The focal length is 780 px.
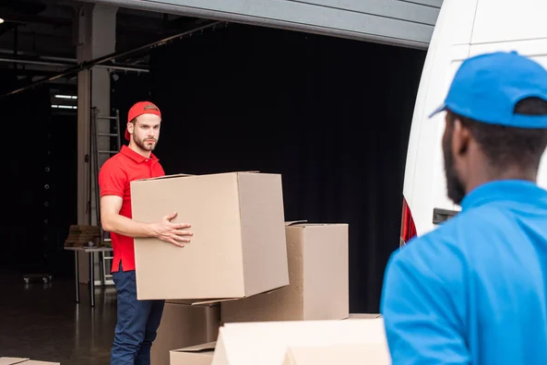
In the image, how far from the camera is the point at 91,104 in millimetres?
10358

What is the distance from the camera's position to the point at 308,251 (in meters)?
3.51

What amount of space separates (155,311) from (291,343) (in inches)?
65.6

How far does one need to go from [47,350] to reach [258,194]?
12.1ft

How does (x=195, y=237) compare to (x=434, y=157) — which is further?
(x=195, y=237)

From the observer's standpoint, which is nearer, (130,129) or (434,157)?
(434,157)

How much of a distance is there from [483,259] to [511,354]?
110mm

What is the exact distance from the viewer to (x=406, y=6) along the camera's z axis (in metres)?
4.70

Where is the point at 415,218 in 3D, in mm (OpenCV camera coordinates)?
(465, 119, 2545)

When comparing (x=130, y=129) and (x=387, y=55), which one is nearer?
(x=130, y=129)

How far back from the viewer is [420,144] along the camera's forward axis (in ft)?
8.68

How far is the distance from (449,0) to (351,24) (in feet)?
5.47

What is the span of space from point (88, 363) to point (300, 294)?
2795 mm

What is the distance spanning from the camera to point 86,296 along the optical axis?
9639 millimetres

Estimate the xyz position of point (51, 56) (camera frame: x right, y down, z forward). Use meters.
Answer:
(-4.04, -2.29, 14.14)

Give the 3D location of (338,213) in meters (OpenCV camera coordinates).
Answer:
(0.58, 0.27, 6.90)

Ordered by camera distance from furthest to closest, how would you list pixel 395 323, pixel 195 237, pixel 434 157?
pixel 195 237
pixel 434 157
pixel 395 323

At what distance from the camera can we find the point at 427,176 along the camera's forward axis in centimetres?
256

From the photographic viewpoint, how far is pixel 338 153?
6.93 meters

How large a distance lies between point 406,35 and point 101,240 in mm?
5141

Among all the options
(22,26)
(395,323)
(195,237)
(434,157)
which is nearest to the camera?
(395,323)

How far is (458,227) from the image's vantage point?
91 centimetres

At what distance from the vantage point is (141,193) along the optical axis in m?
3.24
